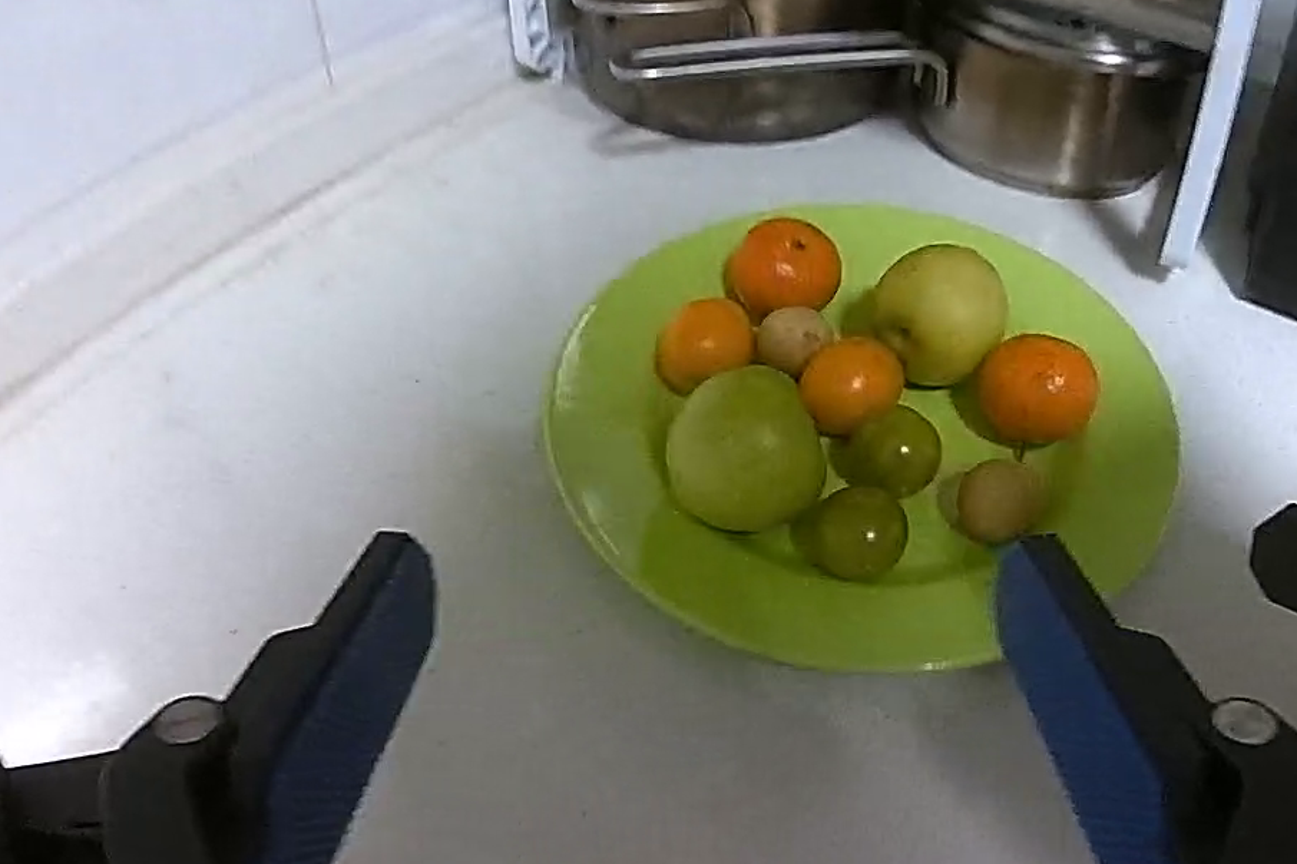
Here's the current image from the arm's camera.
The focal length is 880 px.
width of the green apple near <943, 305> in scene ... 1.8 in
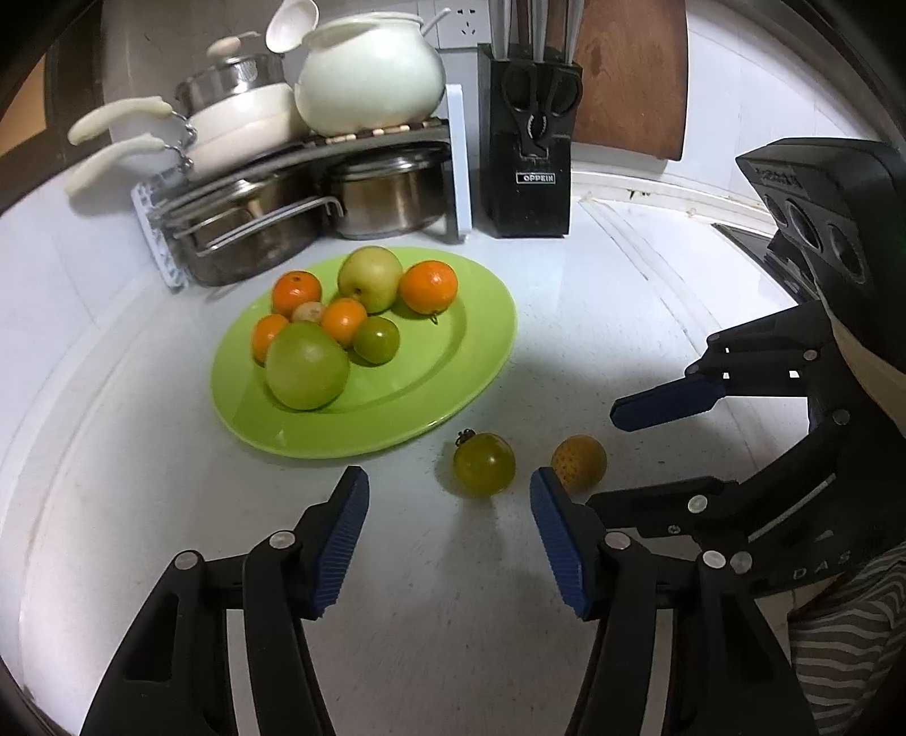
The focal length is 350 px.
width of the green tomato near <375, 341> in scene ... 1.1 in
